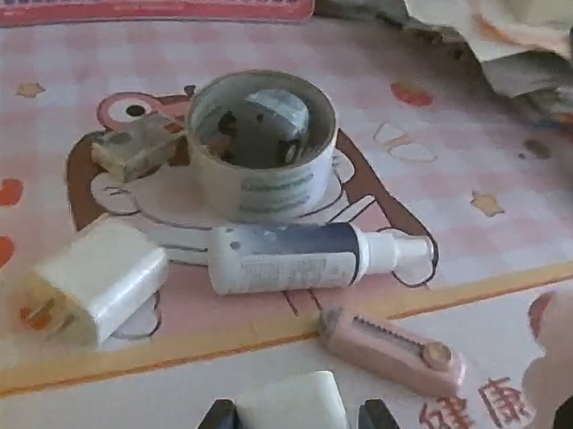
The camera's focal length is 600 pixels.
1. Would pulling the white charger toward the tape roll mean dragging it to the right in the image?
Yes
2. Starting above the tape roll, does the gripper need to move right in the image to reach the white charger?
No
